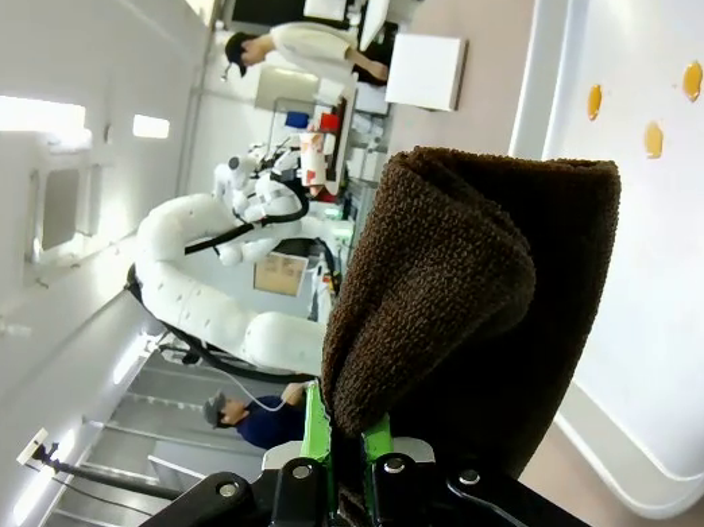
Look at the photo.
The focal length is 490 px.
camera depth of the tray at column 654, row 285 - 0.24 m
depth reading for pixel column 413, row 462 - 0.10 m
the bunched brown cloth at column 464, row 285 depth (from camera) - 0.11 m
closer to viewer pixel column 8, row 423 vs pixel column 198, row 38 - pixel column 8, row 423
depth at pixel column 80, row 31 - 2.55 m
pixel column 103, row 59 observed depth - 3.00 m
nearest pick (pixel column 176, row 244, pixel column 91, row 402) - pixel column 176, row 244
